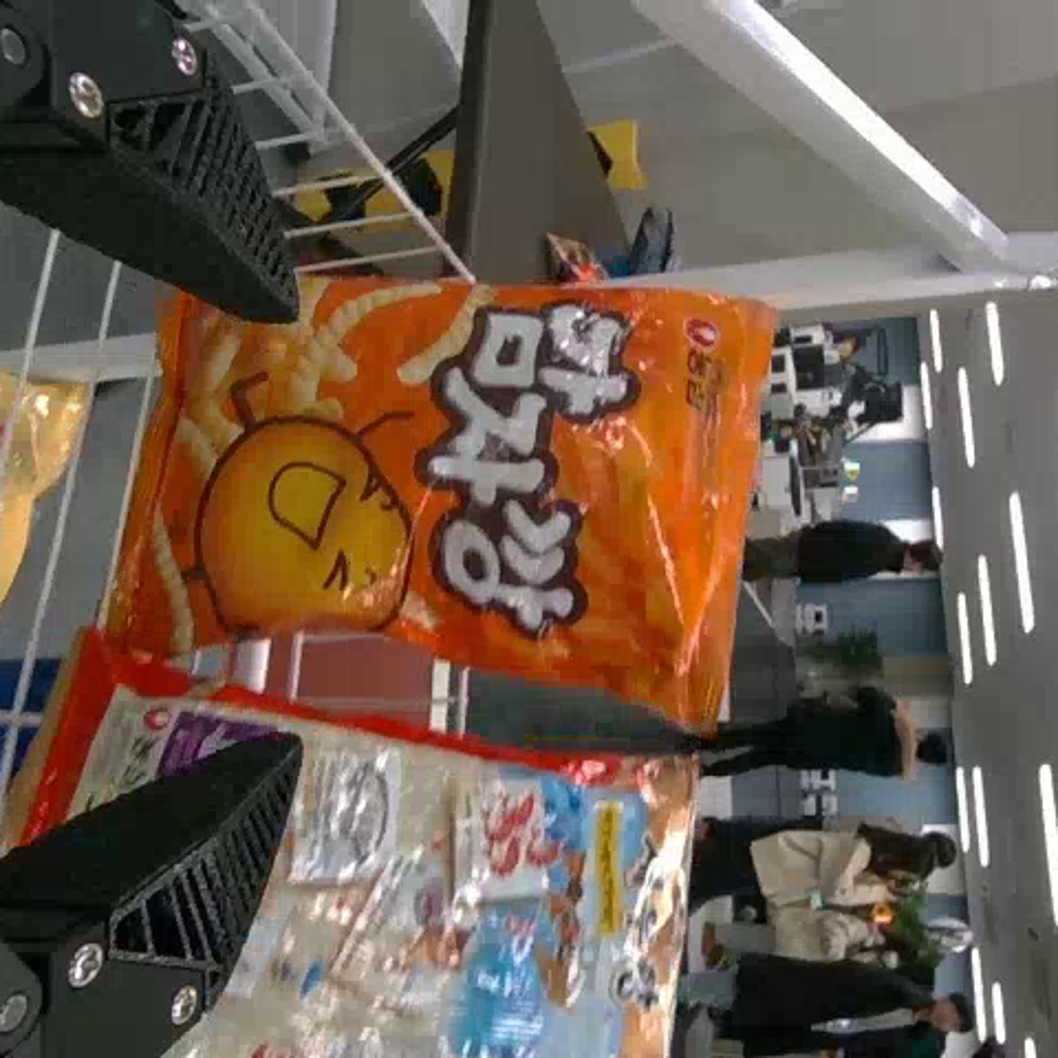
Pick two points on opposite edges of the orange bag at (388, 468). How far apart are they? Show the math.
Physical size ≈ 21.1 cm
Edges: (147, 438), (748, 514)
Apparent size = √((748 - 147)² + (514 - 438)²) = 606 px
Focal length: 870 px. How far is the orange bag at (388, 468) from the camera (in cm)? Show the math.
Depth = focal length · physical size / apparent size = 870 · 21.1 / 606 = 30.3 cm
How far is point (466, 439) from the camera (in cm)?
28.4
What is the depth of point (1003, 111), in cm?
169.4
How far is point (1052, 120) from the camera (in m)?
1.681
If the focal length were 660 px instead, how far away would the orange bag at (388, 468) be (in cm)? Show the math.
Depth = focal length · physical size / apparent size = 660 · 21.1 / 606 = 23.0 cm
